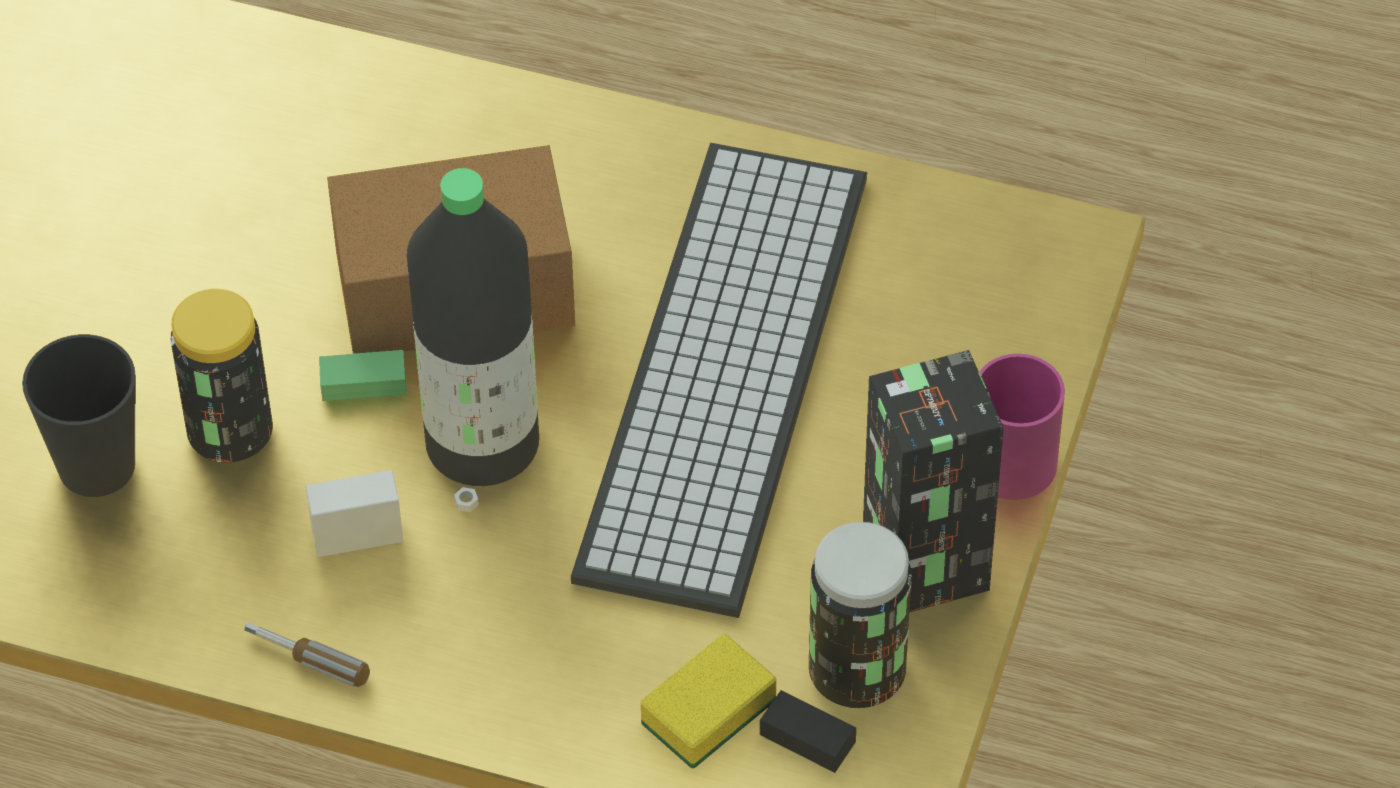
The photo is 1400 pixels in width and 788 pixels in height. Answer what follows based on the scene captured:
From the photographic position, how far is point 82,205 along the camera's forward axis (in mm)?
3462

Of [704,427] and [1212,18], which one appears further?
[1212,18]

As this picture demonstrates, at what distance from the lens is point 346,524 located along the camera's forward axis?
3.231 meters

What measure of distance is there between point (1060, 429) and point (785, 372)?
0.226 meters

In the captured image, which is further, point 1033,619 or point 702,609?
point 1033,619

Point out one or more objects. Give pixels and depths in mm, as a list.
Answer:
- box (354, 513): 3222 mm
- mug (1026, 421): 3311 mm

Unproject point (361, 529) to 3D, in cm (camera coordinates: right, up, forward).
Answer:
(-25.4, -10.2, 324.0)

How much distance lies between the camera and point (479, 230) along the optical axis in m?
3.088

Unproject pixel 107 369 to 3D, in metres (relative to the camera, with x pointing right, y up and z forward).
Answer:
(-0.448, 0.019, 3.264)

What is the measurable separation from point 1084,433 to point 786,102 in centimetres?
51.9

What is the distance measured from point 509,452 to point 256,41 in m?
0.497

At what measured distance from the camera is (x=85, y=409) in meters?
3.301

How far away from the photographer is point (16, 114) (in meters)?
3.519

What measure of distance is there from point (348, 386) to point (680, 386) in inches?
10.10

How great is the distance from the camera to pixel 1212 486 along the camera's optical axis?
4.240 m

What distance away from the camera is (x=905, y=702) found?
3.178m

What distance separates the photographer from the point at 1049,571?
164.64 inches

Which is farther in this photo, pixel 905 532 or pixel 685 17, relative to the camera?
pixel 685 17
